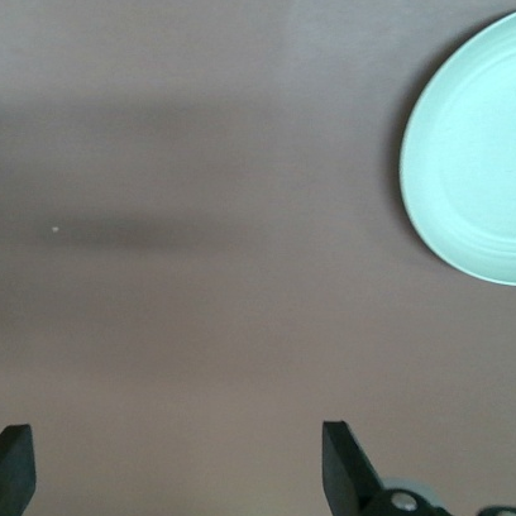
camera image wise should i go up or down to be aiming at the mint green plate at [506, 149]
up

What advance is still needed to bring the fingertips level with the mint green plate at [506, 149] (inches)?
9.9 in

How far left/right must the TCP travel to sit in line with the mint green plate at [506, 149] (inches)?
10.2 in right

